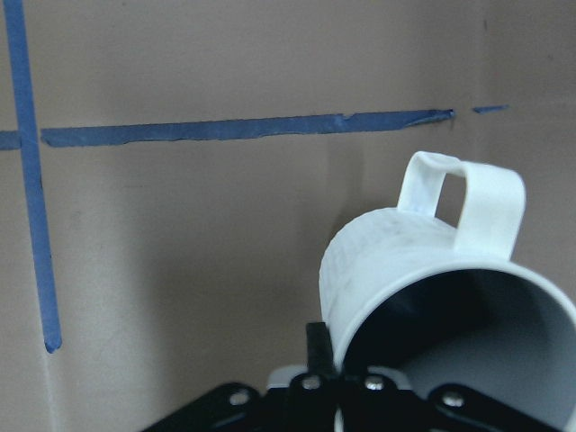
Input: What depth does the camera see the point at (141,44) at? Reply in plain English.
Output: Roughly 8.4 inches from the viewpoint.
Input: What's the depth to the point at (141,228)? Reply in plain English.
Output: Maybe 8.8 inches.
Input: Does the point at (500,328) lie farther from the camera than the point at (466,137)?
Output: No
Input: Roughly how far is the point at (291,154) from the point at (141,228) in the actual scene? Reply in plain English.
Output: I get 3.5 inches.
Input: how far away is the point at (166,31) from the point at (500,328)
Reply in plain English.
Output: 8.4 inches or so.
